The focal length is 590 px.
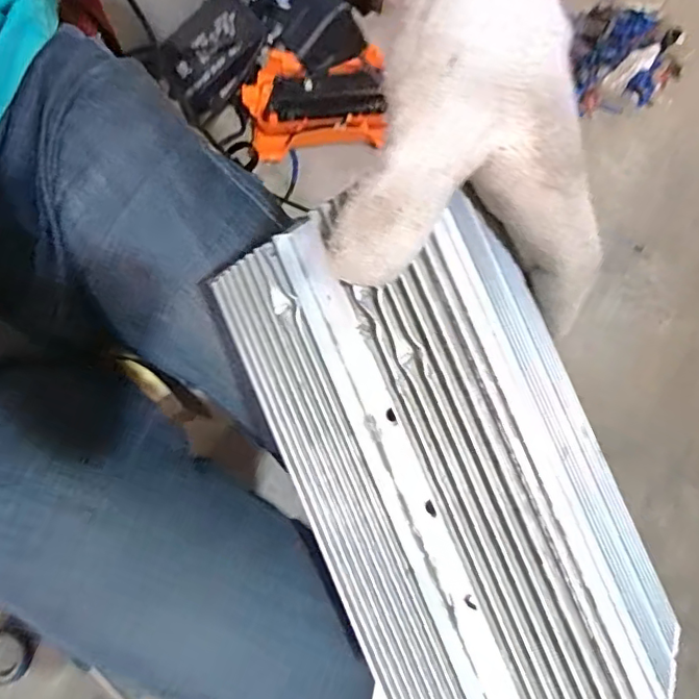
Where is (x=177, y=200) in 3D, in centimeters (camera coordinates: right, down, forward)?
(-10.0, -8.7, 33.9)

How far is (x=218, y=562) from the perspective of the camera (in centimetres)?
31.1

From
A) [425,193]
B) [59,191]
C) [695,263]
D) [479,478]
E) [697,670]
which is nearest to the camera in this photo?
[425,193]

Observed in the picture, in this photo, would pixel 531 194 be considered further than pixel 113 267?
No

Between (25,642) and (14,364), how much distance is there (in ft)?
1.830

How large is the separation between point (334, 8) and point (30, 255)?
222mm

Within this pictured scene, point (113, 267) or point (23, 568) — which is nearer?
point (23, 568)

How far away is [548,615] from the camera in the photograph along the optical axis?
0.223 m

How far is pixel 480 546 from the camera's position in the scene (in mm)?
229

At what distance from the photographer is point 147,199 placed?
0.336 metres

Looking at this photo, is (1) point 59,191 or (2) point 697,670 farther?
(2) point 697,670

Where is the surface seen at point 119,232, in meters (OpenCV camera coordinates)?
(-0.135, -0.068, 0.338)

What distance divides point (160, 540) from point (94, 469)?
5.6cm

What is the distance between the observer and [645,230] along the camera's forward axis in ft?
3.091

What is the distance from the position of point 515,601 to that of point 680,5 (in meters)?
1.202

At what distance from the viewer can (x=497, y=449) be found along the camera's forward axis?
223mm

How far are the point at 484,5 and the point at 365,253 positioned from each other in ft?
0.279

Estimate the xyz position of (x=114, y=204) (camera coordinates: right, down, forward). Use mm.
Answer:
(-137, -84, 336)

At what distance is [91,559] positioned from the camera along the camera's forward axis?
297mm

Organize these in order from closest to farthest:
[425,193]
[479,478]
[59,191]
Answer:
[425,193], [479,478], [59,191]

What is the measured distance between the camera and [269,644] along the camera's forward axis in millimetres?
298

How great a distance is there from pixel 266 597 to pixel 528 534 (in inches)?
5.95

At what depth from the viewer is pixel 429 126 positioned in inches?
7.53
